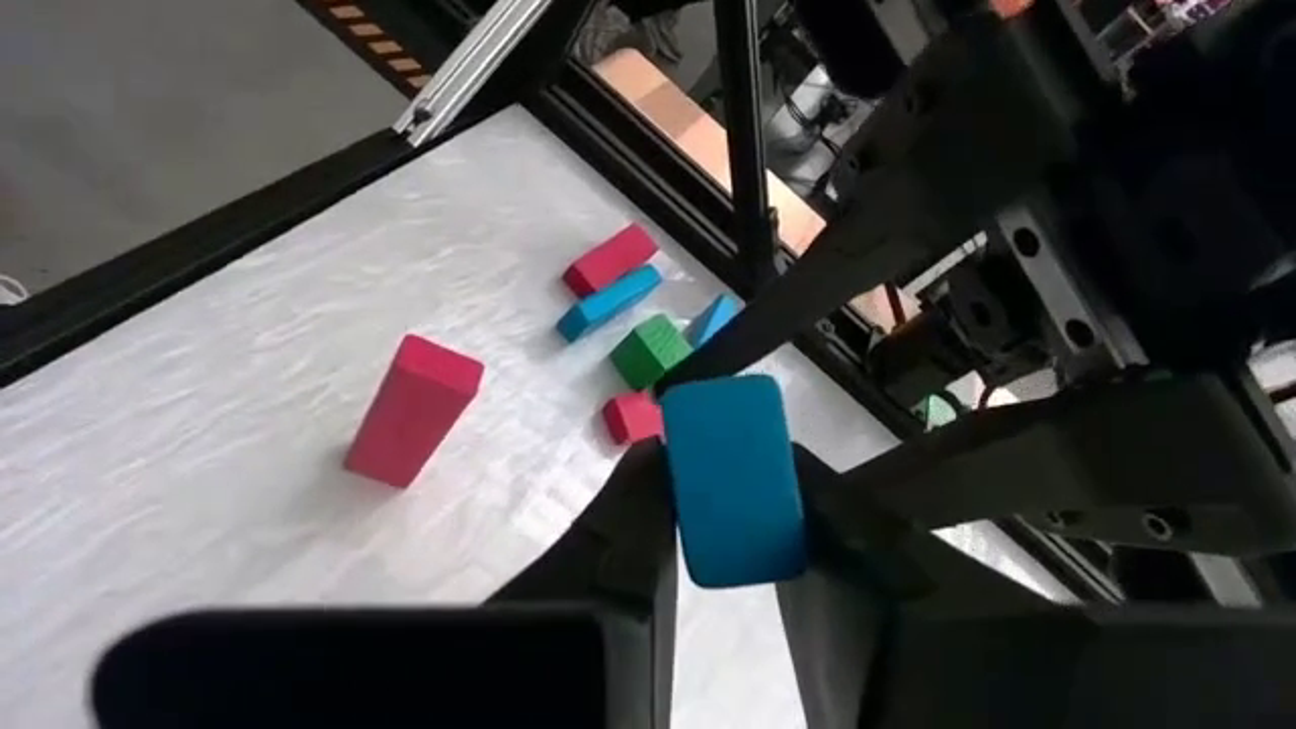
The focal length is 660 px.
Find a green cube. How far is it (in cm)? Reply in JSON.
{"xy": [655, 347], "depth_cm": 37.5}
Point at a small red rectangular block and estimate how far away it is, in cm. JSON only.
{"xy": [632, 414], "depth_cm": 35.7}
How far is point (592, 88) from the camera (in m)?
0.511
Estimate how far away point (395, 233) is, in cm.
35.7
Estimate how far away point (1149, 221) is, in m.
0.113
